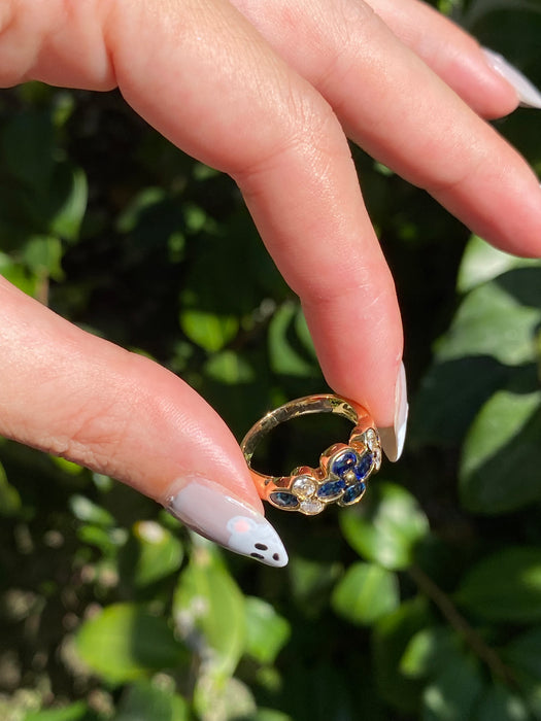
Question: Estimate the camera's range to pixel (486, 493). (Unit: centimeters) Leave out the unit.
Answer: 24.4

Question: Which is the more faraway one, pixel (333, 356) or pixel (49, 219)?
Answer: pixel (49, 219)

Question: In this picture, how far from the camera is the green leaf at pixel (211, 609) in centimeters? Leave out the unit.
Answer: 26.1

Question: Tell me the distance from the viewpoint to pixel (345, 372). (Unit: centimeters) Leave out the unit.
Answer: 23.3

